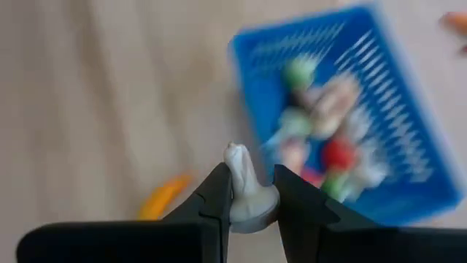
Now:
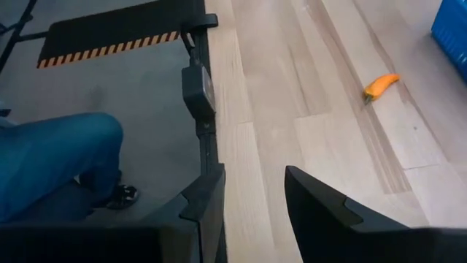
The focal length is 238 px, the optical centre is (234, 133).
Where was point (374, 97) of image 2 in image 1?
hidden
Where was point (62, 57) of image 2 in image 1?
out of view
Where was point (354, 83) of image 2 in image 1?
[130, 192]
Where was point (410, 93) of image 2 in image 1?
hidden
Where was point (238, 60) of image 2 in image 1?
out of view
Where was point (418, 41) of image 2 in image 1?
[229, 102]
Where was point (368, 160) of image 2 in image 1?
out of view
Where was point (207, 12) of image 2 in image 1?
out of view
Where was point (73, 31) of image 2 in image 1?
out of view
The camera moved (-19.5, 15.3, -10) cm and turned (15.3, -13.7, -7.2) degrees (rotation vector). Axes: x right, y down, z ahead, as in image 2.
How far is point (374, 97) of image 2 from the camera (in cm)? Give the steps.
Match in image 1: hidden, so can't triangulate
Depth ≈ 27.1 cm
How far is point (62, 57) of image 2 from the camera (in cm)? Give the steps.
Match in image 1: out of view, so can't triangulate
Depth ≈ 164.8 cm
